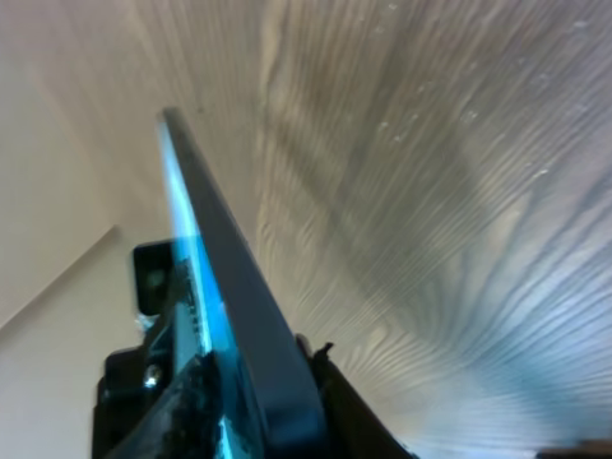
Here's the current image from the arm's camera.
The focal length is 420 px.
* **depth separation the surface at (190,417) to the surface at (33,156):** 20.6 inches
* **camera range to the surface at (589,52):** 6.1 inches
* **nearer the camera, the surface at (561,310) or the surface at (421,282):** The surface at (561,310)
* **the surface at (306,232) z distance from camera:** 15.0 inches
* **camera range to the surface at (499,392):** 15.6 inches
